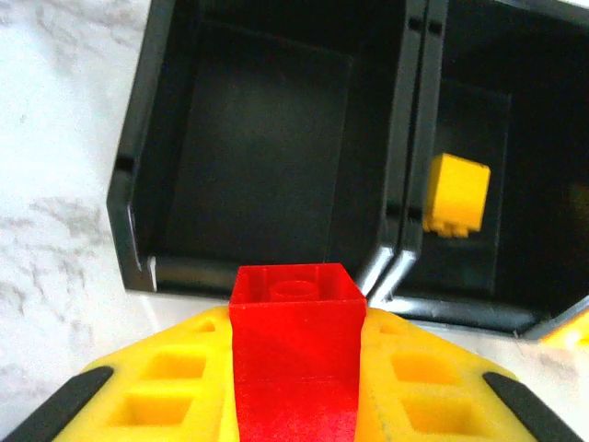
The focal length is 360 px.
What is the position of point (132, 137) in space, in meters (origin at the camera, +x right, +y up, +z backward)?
(-0.063, 0.032, -0.141)

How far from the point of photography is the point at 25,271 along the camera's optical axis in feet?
0.66

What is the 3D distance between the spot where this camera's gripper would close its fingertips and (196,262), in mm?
96

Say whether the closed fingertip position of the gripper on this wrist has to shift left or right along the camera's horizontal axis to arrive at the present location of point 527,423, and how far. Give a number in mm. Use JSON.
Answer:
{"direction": "right", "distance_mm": 32}

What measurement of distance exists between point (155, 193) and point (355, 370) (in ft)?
0.44

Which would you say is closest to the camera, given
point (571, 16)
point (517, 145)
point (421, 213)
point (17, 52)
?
point (421, 213)

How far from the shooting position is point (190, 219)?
8.57 inches

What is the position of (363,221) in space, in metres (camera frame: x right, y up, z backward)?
(0.034, -0.001, -0.177)

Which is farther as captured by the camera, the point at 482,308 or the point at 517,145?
the point at 517,145

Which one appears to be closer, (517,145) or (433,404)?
(433,404)

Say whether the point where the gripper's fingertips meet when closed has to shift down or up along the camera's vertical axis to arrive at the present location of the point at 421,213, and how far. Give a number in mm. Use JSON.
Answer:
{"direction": "up", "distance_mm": 32}

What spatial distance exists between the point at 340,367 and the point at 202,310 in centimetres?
16.0

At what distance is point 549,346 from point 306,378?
0.26 metres

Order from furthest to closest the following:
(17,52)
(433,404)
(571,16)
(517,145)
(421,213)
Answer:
(517,145)
(17,52)
(571,16)
(421,213)
(433,404)

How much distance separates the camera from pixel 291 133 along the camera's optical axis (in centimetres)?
23.2

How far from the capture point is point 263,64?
0.23 metres

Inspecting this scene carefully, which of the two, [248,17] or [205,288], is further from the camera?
[248,17]

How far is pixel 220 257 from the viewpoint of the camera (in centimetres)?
21.9

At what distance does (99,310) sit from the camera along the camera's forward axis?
0.21 meters

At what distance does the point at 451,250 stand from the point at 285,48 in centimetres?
17.5

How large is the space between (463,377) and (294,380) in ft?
0.11

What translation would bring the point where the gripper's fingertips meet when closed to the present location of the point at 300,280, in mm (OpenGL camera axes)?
(1, 13, -2)

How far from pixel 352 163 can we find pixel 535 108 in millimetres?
134

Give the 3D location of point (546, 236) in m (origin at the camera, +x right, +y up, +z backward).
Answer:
(0.151, -0.010, -0.213)

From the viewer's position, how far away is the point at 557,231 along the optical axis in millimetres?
207

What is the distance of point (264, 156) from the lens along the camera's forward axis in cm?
22.8

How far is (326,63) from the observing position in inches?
9.43
